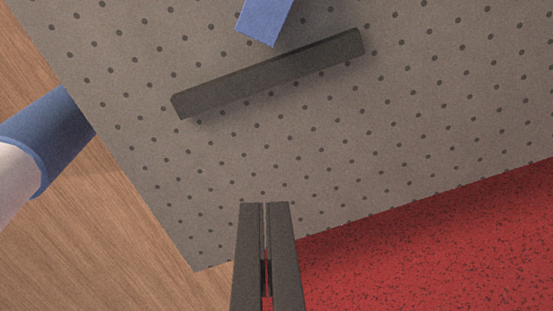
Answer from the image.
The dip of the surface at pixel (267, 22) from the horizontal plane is 0 degrees.
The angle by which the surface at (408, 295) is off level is 90 degrees.
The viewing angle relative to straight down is 29 degrees.
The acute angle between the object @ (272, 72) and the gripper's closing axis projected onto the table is 19 degrees.
